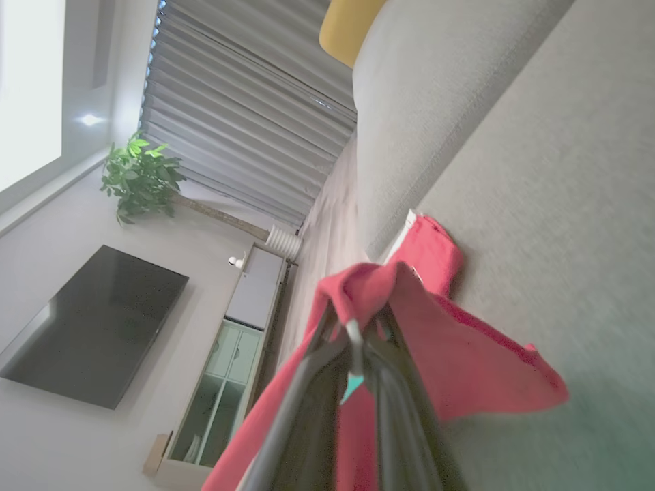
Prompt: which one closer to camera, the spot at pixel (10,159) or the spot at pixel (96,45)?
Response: the spot at pixel (10,159)

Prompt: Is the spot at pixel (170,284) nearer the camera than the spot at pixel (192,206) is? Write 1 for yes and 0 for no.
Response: 1

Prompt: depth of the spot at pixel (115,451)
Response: 6.4 feet

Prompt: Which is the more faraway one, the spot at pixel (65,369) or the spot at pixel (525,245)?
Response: the spot at pixel (65,369)

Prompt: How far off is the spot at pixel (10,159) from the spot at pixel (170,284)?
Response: 4.8 feet

